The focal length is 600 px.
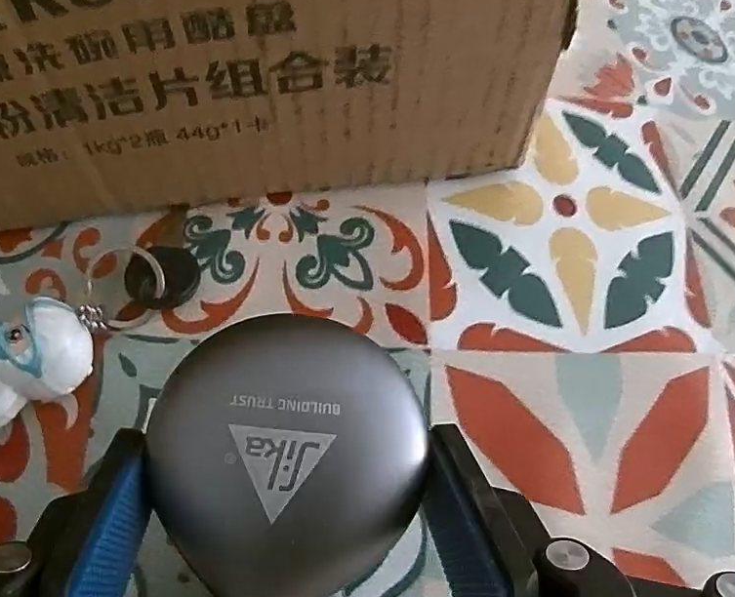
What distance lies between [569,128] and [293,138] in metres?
0.10

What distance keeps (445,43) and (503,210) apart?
0.222ft

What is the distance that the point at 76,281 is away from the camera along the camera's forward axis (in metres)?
0.17

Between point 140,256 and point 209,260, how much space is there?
0.069ft

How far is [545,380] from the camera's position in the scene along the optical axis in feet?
0.53

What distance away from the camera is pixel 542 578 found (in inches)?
2.97

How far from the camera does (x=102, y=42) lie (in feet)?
0.38

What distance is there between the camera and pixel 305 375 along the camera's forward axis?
0.342ft

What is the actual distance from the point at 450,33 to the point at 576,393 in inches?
3.92

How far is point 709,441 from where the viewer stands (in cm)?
15.3

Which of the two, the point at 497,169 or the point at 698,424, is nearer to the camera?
the point at 698,424

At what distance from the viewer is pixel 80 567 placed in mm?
69

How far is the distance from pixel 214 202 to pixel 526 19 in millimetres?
109

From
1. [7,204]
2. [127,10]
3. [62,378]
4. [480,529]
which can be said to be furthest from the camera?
[7,204]

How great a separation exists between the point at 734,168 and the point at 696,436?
0.11 meters

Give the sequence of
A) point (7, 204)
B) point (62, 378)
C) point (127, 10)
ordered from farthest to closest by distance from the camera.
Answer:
point (7, 204)
point (62, 378)
point (127, 10)

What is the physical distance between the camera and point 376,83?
14.2 centimetres

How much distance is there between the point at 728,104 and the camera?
21.3cm

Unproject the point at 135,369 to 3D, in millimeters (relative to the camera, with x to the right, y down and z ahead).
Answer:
(-65, 20, 160)

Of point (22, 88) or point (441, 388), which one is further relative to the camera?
point (441, 388)

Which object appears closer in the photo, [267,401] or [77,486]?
[267,401]

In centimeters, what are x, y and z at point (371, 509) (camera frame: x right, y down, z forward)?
(0.1, 3.6, 9.9)

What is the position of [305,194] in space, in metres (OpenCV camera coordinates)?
(-0.019, -0.033, 0.186)
